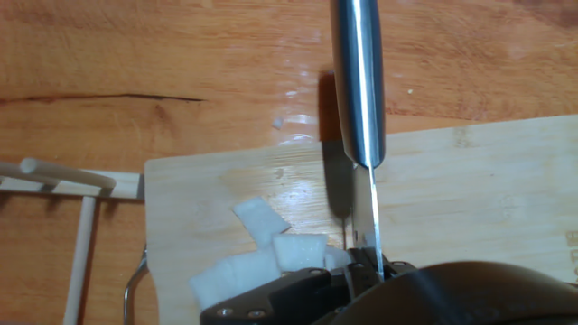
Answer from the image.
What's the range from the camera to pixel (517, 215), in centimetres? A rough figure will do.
30
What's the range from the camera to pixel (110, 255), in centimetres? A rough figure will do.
32
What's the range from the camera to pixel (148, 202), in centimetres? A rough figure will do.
30
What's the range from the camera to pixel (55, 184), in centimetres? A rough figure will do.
31
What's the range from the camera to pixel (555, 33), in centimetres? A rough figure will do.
33
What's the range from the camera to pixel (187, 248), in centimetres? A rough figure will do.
30
